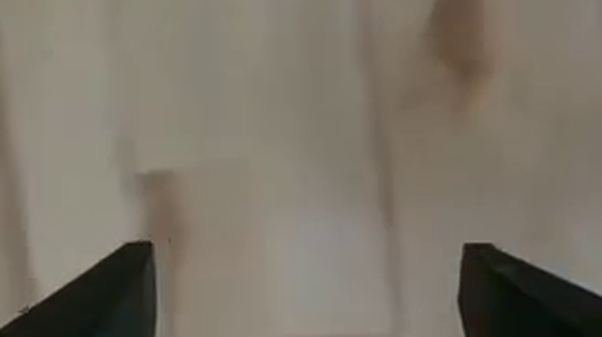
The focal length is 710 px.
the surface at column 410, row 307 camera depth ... 25.1 cm.
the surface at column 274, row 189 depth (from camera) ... 24.7 cm.
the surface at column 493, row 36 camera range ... 23.5 cm.
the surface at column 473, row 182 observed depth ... 24.3 cm.
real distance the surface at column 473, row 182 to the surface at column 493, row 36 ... 4.9 cm.
